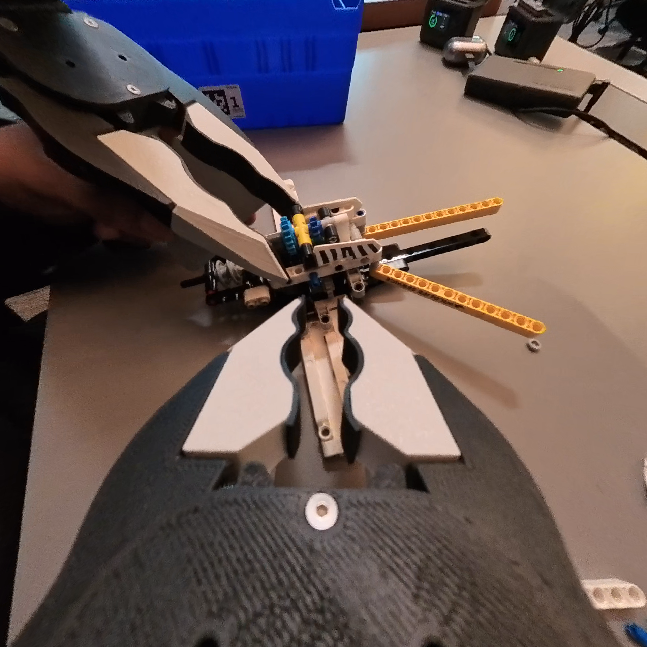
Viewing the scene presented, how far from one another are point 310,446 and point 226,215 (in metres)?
0.133

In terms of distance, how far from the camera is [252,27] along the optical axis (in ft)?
0.773

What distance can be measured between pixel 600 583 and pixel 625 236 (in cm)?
26.5

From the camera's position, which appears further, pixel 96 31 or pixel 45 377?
pixel 45 377

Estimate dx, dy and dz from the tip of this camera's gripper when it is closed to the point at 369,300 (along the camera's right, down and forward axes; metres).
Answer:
(0.034, -0.003, 0.050)

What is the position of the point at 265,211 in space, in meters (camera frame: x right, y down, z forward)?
(-0.052, -0.102, 0.247)

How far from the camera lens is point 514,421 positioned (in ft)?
0.532

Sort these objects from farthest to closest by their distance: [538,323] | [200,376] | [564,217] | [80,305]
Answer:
1. [564,217]
2. [80,305]
3. [538,323]
4. [200,376]

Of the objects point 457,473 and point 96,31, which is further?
point 96,31

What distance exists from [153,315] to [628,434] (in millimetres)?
311

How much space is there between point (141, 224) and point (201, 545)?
17.2cm

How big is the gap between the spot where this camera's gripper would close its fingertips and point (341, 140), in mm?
246

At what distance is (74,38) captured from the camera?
0.412 ft

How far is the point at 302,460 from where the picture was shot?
0.494 ft

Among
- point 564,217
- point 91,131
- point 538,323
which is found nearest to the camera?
point 91,131

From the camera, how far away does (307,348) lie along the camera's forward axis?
0.174 metres

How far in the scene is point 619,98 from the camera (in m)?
0.361

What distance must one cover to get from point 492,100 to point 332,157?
0.793ft

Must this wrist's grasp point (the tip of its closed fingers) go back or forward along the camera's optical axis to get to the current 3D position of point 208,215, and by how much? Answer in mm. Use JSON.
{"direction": "back", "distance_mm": 19}

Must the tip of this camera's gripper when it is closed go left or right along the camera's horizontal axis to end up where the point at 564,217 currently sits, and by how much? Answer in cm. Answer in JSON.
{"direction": "right", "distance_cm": 22.1}

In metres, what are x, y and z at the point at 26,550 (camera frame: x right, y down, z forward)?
(-0.142, 0.109, 0.130)

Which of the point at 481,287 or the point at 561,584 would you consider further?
the point at 481,287

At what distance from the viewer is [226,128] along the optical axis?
0.168m

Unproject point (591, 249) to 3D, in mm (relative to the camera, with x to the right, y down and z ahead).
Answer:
(228, -63, 230)

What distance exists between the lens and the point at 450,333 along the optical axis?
19.0cm

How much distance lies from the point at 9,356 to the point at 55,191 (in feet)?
0.534

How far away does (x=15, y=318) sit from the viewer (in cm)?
29.0
